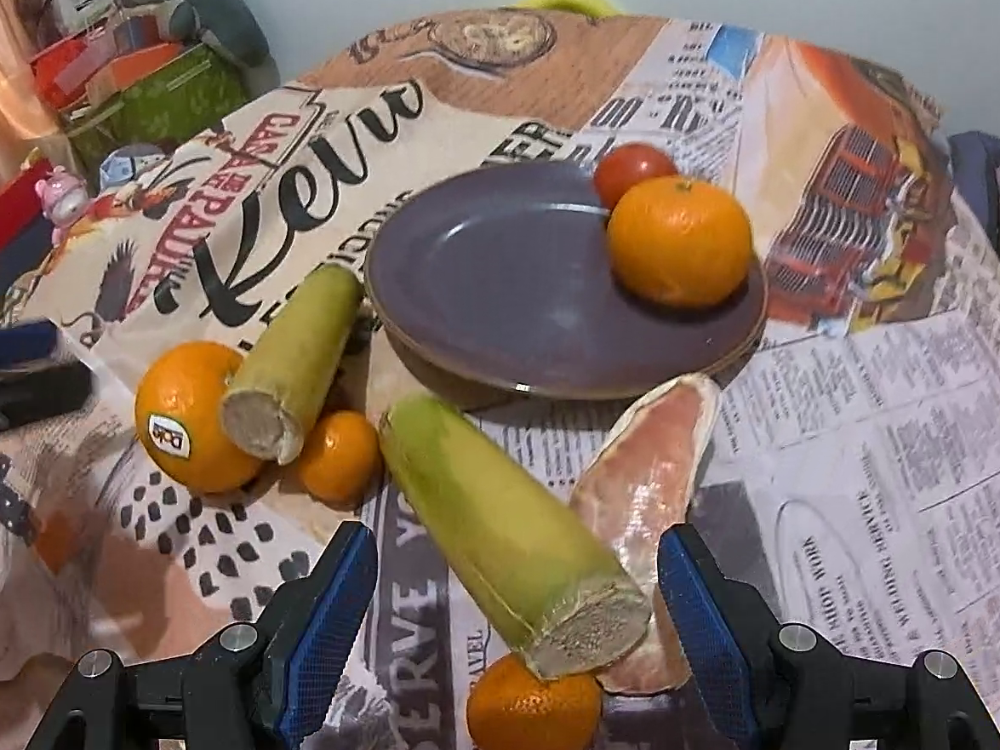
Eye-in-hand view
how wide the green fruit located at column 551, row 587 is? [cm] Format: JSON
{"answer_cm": 3.3}
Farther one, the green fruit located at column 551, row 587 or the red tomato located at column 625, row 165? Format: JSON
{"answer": "red tomato"}
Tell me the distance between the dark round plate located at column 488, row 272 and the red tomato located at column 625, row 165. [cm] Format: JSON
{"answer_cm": 9.2}
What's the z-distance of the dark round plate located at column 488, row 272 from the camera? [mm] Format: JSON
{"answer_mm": 253}
